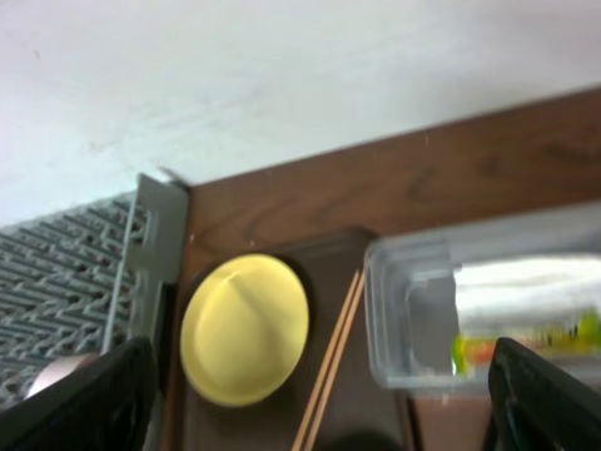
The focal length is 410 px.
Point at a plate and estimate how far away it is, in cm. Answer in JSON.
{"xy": [244, 320], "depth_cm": 53.3}
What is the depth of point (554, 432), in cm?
8.1
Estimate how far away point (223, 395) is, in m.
0.497
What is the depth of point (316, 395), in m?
0.458
